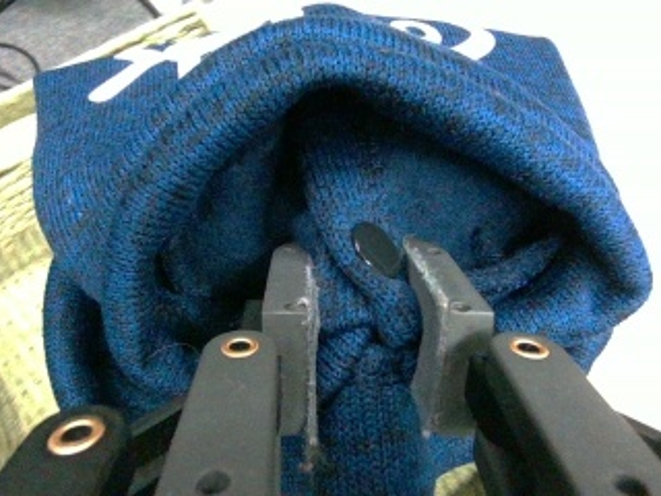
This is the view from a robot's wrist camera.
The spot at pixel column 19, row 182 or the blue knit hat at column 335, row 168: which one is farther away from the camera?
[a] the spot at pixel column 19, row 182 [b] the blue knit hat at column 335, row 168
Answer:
a
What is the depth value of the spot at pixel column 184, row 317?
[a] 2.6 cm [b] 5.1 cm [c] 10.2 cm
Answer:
c
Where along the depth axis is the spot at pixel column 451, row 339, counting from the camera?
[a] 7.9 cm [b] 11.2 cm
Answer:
a
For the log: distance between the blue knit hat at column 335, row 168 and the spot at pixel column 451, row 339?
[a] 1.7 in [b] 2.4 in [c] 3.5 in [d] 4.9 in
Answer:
a
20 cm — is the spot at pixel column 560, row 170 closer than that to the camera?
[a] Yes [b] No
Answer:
a
